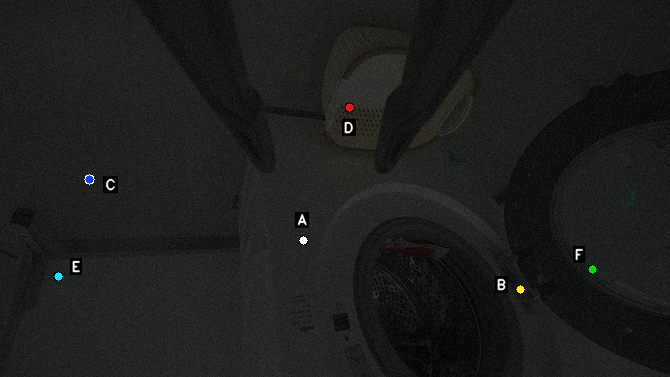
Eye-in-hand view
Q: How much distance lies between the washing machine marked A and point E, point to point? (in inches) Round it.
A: Approximately 31 inches
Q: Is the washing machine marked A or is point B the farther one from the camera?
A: Point B
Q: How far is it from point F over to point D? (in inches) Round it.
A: Approximately 20 inches
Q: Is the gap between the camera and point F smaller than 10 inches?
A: No
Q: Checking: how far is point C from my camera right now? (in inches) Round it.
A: Approximately 23 inches
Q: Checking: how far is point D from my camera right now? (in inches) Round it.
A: Approximately 22 inches
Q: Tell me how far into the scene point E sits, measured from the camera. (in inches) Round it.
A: Approximately 26 inches
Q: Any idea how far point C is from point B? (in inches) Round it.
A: Approximately 37 inches
